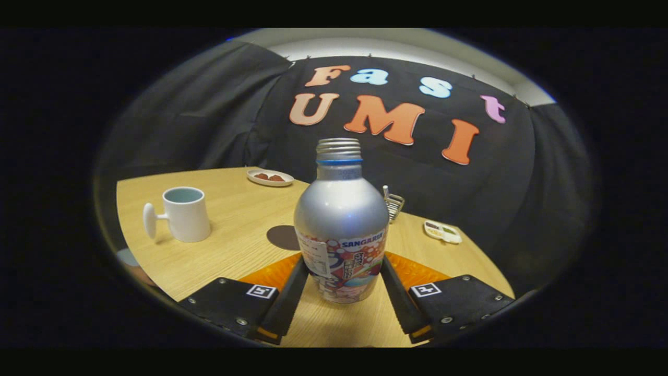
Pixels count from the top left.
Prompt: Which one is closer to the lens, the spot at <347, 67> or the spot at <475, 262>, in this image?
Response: the spot at <475, 262>

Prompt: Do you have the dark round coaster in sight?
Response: yes

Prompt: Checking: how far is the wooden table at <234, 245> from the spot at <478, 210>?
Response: about 1045mm

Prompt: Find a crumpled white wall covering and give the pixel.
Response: no crumpled white wall covering in this image

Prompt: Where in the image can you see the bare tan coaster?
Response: can't see any bare tan coaster

